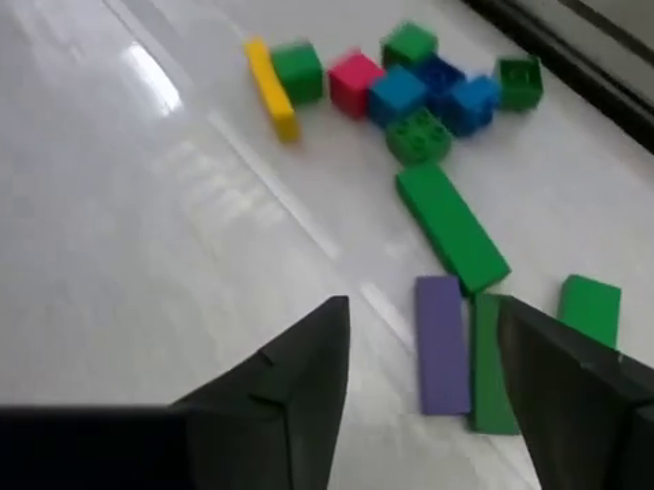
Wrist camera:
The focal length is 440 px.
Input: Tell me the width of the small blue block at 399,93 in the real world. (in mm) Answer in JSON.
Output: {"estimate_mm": 41}
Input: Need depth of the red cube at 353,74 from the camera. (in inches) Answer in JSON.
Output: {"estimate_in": 11.9}
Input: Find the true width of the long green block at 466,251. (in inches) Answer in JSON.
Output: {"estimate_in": 1.3}
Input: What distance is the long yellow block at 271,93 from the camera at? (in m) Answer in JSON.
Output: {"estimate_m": 0.297}
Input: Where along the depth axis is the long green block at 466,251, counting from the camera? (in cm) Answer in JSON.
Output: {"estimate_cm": 26.5}
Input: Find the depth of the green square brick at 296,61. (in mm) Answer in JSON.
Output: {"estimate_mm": 307}
